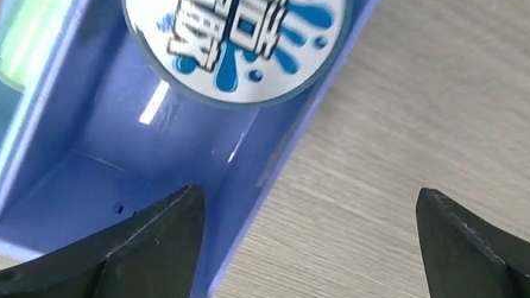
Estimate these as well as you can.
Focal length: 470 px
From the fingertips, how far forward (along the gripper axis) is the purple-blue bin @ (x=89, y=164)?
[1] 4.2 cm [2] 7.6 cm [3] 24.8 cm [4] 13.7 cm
[1]
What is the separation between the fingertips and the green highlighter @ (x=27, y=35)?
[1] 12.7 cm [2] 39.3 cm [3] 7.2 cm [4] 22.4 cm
[1]
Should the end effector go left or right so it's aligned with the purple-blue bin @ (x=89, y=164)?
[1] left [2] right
[1]
